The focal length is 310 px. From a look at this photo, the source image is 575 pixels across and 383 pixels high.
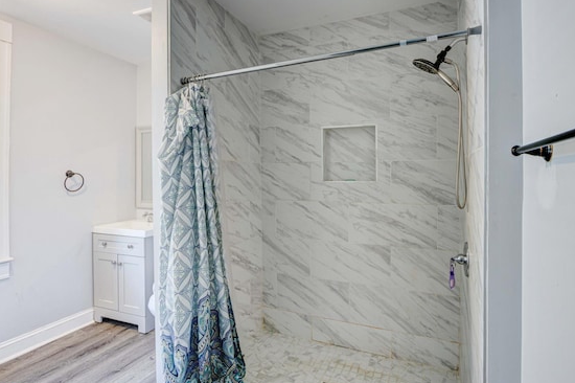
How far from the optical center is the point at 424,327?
7.09ft

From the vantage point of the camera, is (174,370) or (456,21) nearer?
(174,370)

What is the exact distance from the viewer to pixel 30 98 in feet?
8.66

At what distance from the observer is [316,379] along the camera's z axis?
207 cm

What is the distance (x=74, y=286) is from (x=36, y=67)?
1.97 metres

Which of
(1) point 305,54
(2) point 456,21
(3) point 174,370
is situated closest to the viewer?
(3) point 174,370

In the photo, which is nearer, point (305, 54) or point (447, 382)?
point (447, 382)

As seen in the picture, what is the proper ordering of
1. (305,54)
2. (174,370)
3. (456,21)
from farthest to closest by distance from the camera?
(305,54) → (456,21) → (174,370)

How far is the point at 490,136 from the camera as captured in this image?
2.87 feet

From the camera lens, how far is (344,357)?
230 cm

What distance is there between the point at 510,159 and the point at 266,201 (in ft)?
6.66

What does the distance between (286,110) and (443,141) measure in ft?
4.08

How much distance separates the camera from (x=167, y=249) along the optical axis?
1764 millimetres

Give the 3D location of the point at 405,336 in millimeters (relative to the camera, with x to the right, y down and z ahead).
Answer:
(860, 1051, 2224)

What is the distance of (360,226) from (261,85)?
146 cm

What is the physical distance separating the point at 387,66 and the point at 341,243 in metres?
1.38

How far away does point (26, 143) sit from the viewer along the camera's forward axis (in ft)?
8.62

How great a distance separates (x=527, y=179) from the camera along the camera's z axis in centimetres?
79

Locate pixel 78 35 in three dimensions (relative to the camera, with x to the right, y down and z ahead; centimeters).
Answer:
(-187, -141, 281)

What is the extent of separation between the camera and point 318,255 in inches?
98.6

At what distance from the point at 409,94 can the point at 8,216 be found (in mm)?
3206

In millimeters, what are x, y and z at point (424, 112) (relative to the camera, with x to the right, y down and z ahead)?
(974, -559, 2115)

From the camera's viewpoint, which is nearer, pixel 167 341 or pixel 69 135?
pixel 167 341
